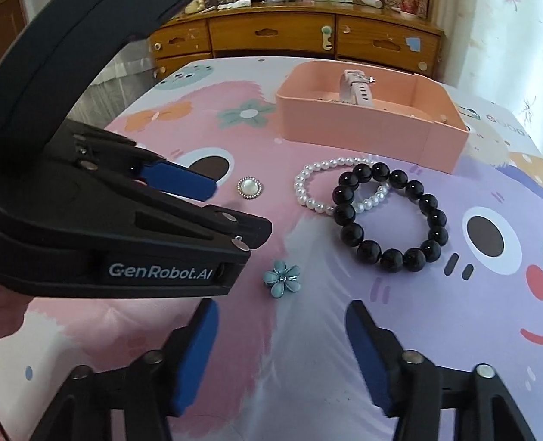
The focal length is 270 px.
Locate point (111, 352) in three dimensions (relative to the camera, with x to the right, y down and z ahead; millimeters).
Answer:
(-107, 84, 135)

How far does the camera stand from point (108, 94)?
1.127 m

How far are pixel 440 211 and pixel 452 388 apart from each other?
142 mm

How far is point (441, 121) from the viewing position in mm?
236

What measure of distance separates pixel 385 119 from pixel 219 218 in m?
0.173

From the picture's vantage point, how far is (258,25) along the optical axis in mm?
771

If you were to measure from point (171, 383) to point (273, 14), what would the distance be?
101.4cm

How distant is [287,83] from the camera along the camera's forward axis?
247 mm

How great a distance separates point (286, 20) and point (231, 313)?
0.950 meters

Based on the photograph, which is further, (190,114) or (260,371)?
(190,114)

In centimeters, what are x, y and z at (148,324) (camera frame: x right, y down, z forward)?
(-8.0, 6.5, 14.6)

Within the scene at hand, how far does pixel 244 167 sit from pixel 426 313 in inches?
7.22

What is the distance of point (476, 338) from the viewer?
117 millimetres

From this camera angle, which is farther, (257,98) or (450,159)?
(257,98)

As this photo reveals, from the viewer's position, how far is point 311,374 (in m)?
0.122

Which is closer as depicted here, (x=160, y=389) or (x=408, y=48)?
(x=160, y=389)

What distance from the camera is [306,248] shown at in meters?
0.172

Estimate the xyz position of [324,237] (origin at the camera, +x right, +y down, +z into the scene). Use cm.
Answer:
(3.6, 1.2, 17.6)

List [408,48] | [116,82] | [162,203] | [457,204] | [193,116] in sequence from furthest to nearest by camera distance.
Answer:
1. [116,82]
2. [408,48]
3. [193,116]
4. [457,204]
5. [162,203]

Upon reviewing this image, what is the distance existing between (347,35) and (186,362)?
0.949 meters

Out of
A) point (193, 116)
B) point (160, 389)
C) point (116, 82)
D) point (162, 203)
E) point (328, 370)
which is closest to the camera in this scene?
point (160, 389)

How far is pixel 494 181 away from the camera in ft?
0.661

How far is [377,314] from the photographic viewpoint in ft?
0.455
